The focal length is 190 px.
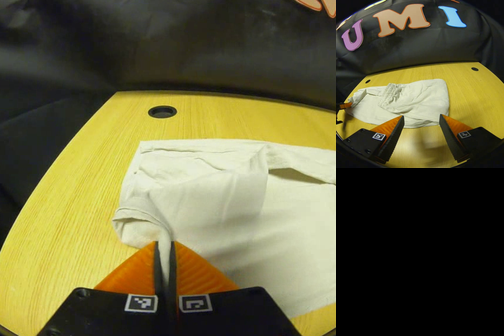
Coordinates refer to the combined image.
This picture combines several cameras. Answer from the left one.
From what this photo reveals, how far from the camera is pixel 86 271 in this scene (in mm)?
129

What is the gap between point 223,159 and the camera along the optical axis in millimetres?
230

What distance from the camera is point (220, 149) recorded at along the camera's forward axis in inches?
9.79

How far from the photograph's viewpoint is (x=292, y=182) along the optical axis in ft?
0.627

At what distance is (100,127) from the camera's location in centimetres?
32.3

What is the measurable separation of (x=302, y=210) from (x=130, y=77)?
0.463 metres

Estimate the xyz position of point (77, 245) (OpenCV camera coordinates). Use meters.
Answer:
(-0.084, 0.083, 0.148)

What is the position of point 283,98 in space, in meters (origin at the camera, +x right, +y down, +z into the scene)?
(0.322, -0.217, 0.422)

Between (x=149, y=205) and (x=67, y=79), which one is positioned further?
(x=67, y=79)

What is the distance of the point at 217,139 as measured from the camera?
26.8 centimetres

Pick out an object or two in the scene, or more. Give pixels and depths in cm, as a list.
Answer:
- trousers (276, 213): 16.1 cm
- yellow wooden tabletop (68, 207): 18.3 cm

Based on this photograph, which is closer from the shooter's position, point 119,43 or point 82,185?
point 82,185

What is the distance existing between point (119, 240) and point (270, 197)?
159mm

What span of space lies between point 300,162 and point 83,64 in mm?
489

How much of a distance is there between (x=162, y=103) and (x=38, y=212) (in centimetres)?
34.4

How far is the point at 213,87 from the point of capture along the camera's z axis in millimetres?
422

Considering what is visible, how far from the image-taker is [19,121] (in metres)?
0.376

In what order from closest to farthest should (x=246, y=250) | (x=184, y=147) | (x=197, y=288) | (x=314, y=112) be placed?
(x=197, y=288)
(x=246, y=250)
(x=184, y=147)
(x=314, y=112)
